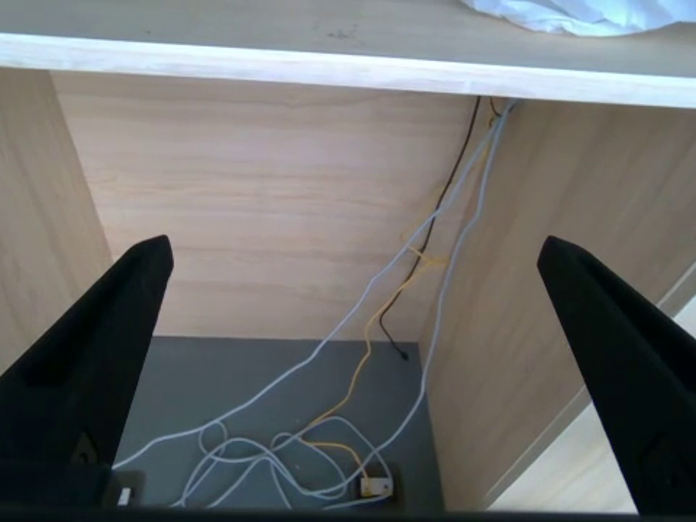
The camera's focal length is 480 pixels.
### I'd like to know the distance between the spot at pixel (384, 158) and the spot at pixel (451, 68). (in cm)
I get 61.4 cm.

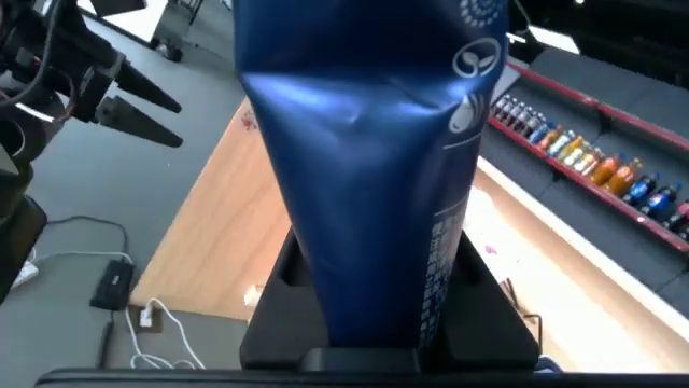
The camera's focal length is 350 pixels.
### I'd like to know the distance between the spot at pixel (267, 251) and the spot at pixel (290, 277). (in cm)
I get 130.7 cm.

